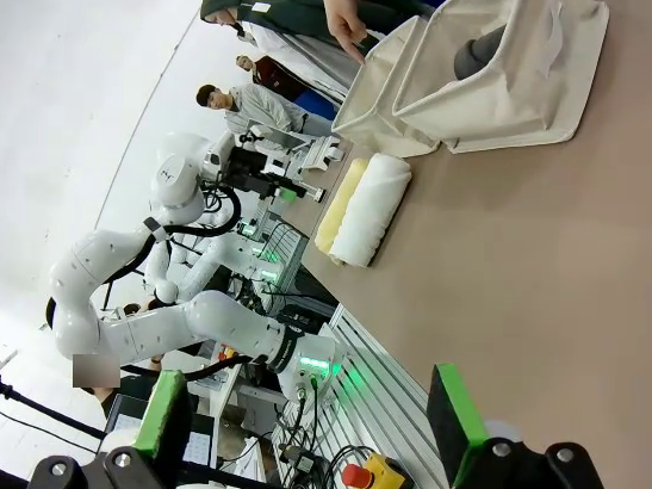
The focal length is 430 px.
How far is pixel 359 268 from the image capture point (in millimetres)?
821

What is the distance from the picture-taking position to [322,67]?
6.417ft

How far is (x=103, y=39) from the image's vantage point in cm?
379.1

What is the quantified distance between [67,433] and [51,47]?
12.479 feet

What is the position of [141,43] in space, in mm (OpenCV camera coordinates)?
(-1922, -2149, 3943)

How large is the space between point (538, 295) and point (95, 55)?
475.9cm

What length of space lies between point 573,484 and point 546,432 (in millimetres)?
272

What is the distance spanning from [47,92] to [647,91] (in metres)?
4.884

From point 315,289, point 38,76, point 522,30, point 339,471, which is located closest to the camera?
point 522,30

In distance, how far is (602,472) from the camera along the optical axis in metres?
0.231

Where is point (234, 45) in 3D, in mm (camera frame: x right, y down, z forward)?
(-988, -2190, 4341)

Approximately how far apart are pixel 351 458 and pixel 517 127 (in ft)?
2.266

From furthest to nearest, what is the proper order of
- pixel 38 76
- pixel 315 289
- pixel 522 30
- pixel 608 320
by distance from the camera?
pixel 38 76, pixel 315 289, pixel 522 30, pixel 608 320

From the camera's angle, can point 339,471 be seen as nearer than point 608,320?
No

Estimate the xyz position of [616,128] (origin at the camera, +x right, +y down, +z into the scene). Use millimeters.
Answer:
(289, -119, 351)

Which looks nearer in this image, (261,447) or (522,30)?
(522,30)

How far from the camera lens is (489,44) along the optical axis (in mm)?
518

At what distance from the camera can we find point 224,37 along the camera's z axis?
4283 mm

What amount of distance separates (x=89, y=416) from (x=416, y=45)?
3270mm

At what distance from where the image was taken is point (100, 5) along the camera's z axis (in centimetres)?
370.6

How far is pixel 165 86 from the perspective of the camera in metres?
4.153

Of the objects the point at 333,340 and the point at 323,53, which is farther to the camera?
the point at 323,53

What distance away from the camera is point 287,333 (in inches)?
42.10
